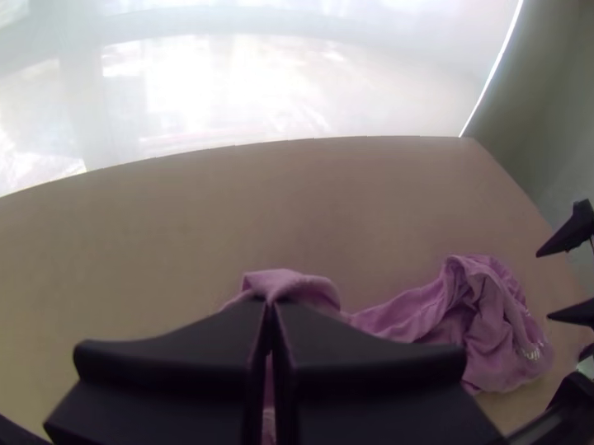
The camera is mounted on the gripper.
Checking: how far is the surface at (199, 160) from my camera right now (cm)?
40.2 cm
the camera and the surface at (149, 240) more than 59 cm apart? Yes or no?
No
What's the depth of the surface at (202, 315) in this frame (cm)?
25.9 cm
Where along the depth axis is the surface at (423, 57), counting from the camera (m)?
0.693 m
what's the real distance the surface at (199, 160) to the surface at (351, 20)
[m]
0.502 m
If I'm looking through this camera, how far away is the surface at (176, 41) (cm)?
44.3 cm
